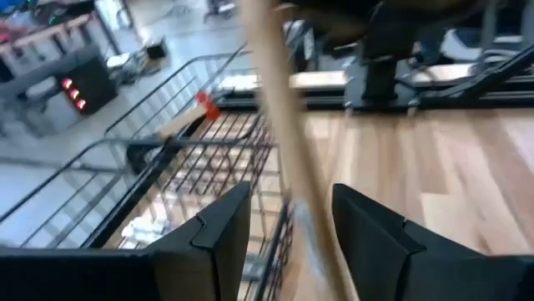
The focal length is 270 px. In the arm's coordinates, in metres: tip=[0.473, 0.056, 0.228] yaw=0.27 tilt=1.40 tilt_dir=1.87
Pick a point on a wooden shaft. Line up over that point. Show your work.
Wooden shaft: pixel (284, 133)
Going straight down, the gripper lands at: (293, 199)
Offset right in the image ≈ 0.001 m
Offset up in the image ≈ -0.009 m, ignoring height (the point only appears above the landing spot because of the viewpoint)
Image right, in the arm's axes = (cos(yaw), sin(yaw)) = (cos(0.27), sin(0.27)) = (0.964, 0.267)
Image up, in the arm's axes = (-sin(yaw), cos(yaw)) = (-0.267, 0.964)
Move = offset right * image right + offset up * image up = 0.001 * (0.964, 0.267) + (-0.009) * (-0.267, 0.964) = (0.003, -0.008) m
New position = tip + move = (0.473, 0.056) + (0.003, -0.008) = (0.476, 0.048) m
Length of the move = sqrt(0.003^2 + (-0.008)^2) = 0.009 m
Lined up before the move (within 0.02 m)? 0.009 < 0.02, so yes
